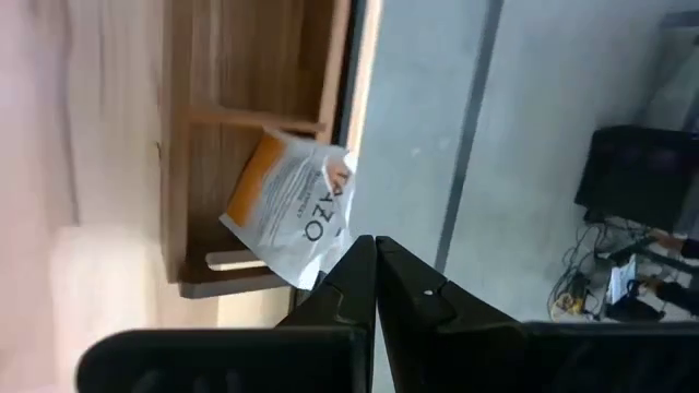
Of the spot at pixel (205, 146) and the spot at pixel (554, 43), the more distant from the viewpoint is the spot at pixel (554, 43).
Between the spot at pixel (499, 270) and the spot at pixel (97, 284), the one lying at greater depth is the spot at pixel (499, 270).
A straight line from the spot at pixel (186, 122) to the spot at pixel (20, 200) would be 97 millimetres long.
